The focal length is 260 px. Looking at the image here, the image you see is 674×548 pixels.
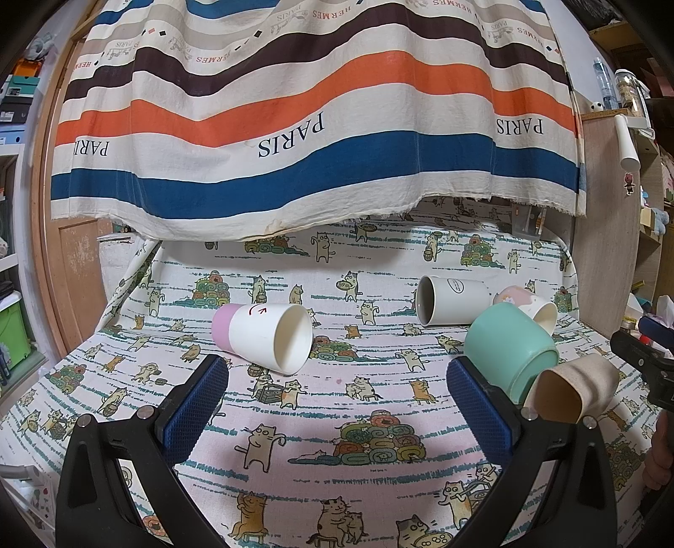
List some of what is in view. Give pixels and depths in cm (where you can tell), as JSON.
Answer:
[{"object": "white cylinder mug", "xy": [453, 306], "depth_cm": 36.4}, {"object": "beige speckled cup", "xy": [575, 392]}, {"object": "pink-and-white cup", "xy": [531, 306], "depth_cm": 28.8}, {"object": "teal cup", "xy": [510, 356], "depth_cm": 19.8}]

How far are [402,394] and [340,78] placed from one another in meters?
0.426

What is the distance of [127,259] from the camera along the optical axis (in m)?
0.413

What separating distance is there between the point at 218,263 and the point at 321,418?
324 mm

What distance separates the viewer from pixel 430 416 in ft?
0.696

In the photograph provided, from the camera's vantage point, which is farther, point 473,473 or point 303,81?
point 303,81

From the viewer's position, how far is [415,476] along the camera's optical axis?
14.9 centimetres

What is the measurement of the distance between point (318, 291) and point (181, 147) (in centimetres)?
34.3

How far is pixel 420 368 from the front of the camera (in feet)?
0.951

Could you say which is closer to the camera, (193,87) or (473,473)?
(473,473)

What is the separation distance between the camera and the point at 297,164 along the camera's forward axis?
1.124 feet

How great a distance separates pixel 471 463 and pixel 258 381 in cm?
22.8

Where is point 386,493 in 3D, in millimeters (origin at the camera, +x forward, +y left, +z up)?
(136, -36, -151)

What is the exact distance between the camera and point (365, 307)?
43.7cm

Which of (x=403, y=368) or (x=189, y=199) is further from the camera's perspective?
(x=189, y=199)

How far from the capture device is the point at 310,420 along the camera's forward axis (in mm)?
212

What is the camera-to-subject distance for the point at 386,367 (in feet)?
0.969

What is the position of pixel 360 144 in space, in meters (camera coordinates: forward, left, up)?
(0.301, -0.032, 0.177)
